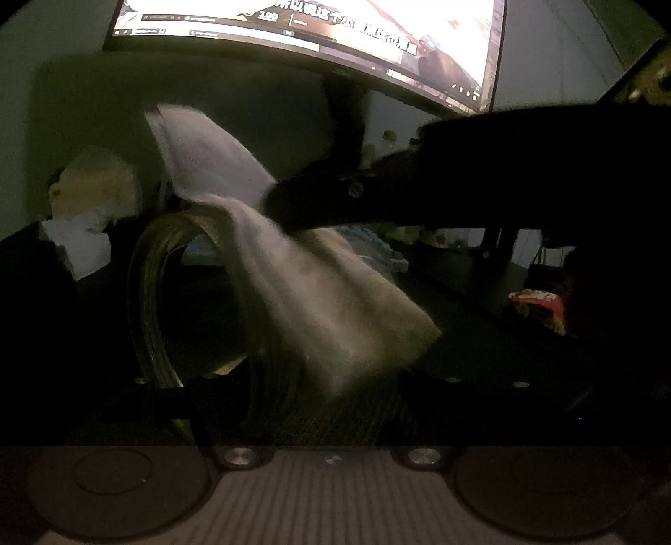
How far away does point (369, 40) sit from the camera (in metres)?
0.376

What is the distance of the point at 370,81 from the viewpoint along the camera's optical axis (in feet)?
1.372

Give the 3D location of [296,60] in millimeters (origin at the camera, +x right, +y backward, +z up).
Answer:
(-62, -366, 324)

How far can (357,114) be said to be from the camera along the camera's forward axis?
679 millimetres

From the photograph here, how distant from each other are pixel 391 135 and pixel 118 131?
25.39 inches

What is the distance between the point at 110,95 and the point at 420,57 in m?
0.626

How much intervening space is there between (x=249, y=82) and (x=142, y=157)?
0.277m

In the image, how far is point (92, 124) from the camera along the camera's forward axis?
1.501ft

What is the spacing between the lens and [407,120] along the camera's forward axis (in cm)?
73.0

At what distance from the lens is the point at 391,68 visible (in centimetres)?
41.3

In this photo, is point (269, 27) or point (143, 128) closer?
point (269, 27)

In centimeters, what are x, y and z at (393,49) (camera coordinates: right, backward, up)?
(8.5, -40.0, 38.1)

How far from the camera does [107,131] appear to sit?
0.481 m

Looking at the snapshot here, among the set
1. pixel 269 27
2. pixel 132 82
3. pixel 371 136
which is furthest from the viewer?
pixel 371 136

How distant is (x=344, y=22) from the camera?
1.139 ft

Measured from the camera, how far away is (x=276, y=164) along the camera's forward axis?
66.5 cm

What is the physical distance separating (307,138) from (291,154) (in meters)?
0.052

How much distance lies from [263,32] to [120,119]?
404mm

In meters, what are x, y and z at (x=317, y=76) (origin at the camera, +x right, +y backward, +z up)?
(-0.052, -0.608, 0.481)

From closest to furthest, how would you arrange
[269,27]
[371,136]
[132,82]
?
[269,27]
[132,82]
[371,136]

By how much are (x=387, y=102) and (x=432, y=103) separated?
0.815 feet

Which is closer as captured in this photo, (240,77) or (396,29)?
(396,29)

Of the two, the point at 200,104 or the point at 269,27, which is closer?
the point at 269,27
